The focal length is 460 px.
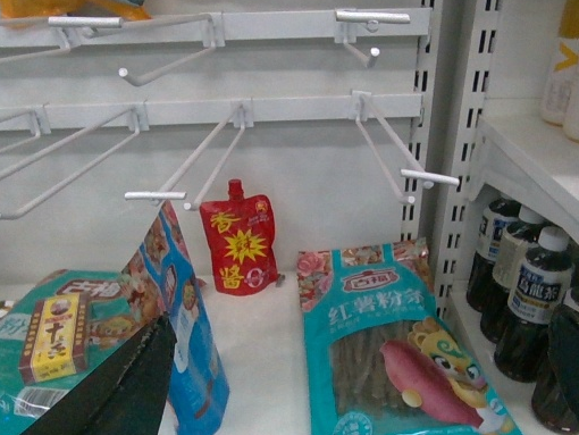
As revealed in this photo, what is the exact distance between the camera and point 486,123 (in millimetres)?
584

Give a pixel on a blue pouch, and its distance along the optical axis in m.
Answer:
(189, 346), 0.439 m

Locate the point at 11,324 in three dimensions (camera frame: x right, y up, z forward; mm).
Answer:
(-324, -126, 545)

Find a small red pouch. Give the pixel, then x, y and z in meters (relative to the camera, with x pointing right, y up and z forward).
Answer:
[238,240], at (-0.071, -0.033, 0.647)

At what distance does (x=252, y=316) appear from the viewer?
63.7 centimetres

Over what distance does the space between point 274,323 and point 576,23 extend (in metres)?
0.515

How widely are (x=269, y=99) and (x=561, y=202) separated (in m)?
0.352

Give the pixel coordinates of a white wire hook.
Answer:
(175, 178)

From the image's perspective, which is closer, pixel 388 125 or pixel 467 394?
pixel 467 394

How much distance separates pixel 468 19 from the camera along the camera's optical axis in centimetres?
56.4

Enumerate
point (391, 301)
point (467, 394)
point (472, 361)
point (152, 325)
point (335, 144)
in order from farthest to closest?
point (335, 144) > point (391, 301) > point (472, 361) > point (467, 394) > point (152, 325)

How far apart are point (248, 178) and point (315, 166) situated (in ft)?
0.317

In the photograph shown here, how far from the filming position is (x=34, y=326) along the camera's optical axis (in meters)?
0.516

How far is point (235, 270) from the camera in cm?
66.4

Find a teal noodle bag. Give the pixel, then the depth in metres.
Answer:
(405, 369), 0.467 metres

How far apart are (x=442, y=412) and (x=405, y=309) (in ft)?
0.484

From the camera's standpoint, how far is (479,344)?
63.6 cm

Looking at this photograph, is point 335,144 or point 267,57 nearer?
point 267,57

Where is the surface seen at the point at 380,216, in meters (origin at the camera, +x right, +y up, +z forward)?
(0.140, 0.001, 0.692)

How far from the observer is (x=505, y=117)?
0.593 meters

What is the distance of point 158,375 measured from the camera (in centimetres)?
8.9
